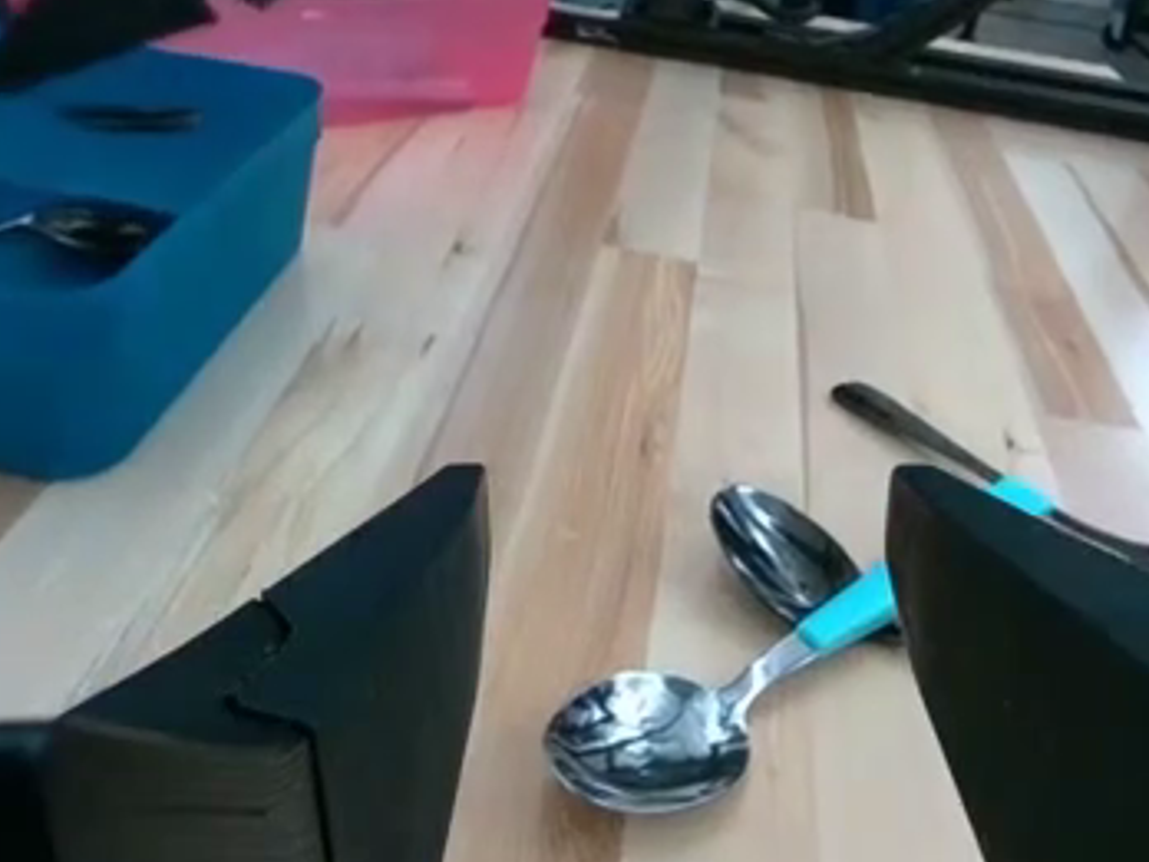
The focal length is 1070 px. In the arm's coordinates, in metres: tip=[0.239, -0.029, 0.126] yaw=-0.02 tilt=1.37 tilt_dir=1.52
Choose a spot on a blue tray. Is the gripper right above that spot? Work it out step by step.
Blue tray: at (21, 318)
Spot straight below the gripper: below the picture
Gap right in the picture: about -0.144 m
Gap up in the picture: about 0.146 m
Picture right, in the arm's axes = (cos(yaw), sin(yaw)) = (cos(-0.02), sin(-0.02)) = (1.000, -0.020)
Picture up, in the arm's axes = (-sin(yaw), cos(yaw)) = (0.020, 1.000)
Move = gap right * picture right + gap up * picture up = -0.144 * (1.000, -0.020) + 0.146 * (0.020, 1.000) = (-0.141, 0.149) m
Target = tip + move = (0.239, -0.029) + (-0.141, 0.149) = (0.098, 0.120) m
Distance to move = sqrt((-0.141)^2 + 0.149^2) = 0.205 m
Lined up (within 0.02 m)? 0.205 >= 0.02, so no
